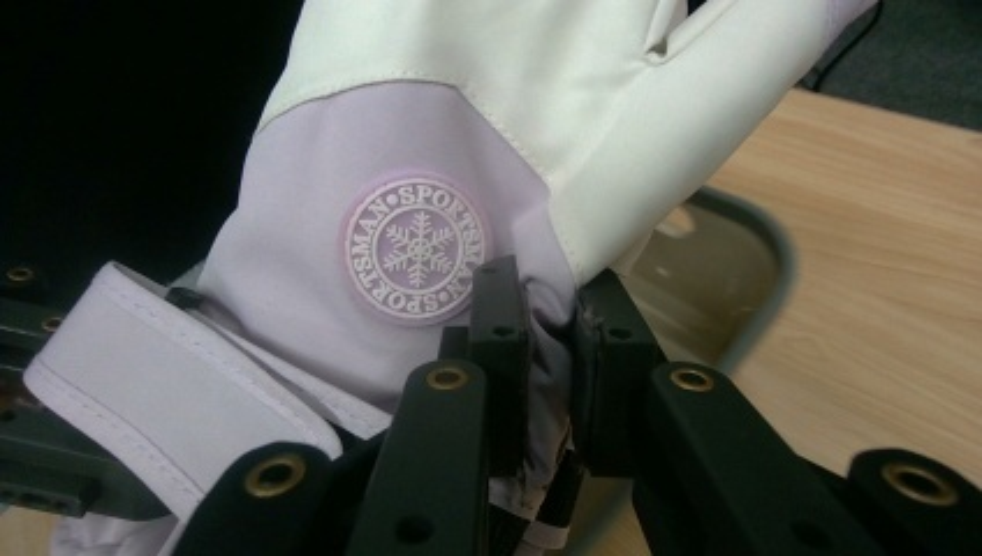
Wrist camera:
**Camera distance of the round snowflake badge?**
9.6 centimetres.

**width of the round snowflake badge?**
2.5 centimetres.

